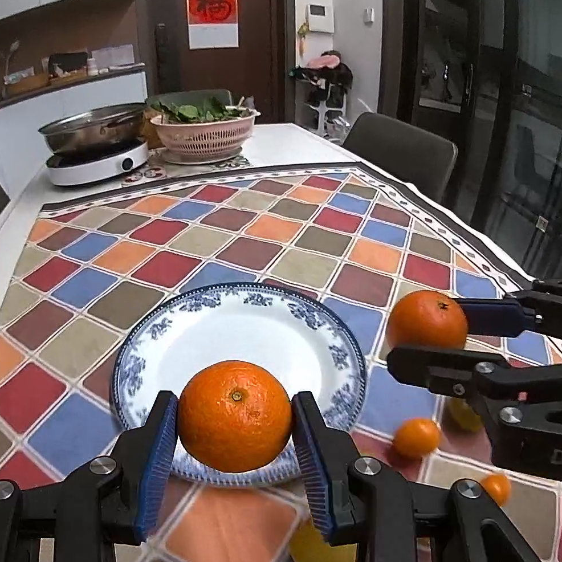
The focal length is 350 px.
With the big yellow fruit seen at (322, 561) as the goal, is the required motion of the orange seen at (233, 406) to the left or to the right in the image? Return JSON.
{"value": "right"}
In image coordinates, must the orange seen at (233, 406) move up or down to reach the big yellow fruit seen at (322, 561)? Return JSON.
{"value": "down"}
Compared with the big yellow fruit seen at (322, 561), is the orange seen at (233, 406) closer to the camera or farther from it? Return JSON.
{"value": "closer"}
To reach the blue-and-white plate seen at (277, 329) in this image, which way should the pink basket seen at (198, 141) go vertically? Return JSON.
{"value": "down"}
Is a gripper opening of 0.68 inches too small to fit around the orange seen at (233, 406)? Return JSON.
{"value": true}
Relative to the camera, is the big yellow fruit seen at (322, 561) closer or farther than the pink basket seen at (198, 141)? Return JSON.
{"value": "closer"}
